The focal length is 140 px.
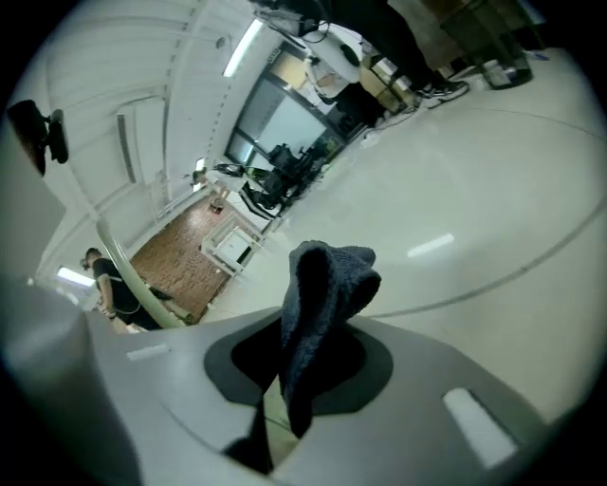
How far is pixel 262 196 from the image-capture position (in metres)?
2.917

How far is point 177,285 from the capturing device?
2.937 m

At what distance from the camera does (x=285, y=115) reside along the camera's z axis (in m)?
2.613

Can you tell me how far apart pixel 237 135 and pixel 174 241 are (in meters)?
3.464

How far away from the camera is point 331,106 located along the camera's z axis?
87.86 inches

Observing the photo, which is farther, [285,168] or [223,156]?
[223,156]

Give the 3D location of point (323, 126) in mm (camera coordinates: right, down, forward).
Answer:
(407, -2373, 2563)

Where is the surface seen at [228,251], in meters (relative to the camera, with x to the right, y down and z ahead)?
(-2.148, 0.335, 3.745)

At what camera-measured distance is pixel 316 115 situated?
2440 mm

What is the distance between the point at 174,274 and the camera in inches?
116.75

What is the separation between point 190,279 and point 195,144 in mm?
3474

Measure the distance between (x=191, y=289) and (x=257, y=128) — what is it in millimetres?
4492

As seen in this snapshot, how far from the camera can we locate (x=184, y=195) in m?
3.566

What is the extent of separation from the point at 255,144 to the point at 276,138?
0.668m

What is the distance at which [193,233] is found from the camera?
3654 millimetres

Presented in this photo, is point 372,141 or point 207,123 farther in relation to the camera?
point 207,123

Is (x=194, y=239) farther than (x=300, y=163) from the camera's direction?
Yes
